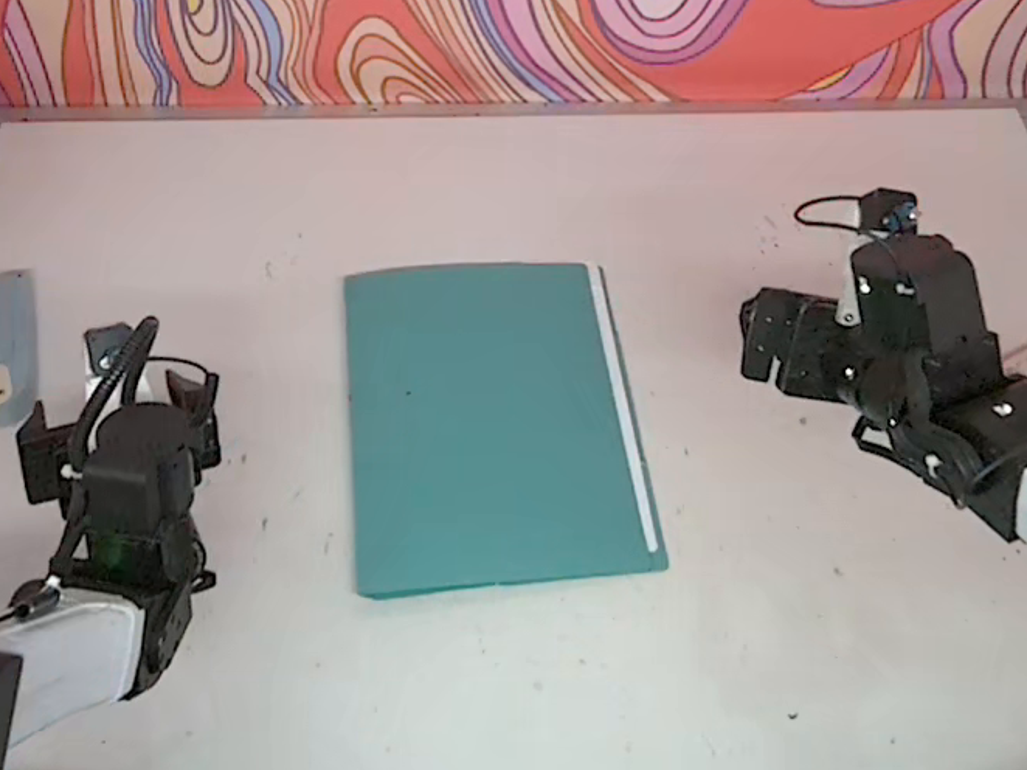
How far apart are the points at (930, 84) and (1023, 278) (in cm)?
27.4
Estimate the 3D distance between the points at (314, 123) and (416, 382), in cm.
38.7
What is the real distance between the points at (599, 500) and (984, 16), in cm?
68.6
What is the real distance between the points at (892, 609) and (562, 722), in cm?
27.6
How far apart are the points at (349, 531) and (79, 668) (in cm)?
34.6
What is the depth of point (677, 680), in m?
0.867
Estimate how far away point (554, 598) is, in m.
0.889
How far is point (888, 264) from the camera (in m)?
0.652
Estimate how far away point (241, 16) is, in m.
1.188
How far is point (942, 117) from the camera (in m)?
1.296
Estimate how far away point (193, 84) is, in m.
1.247
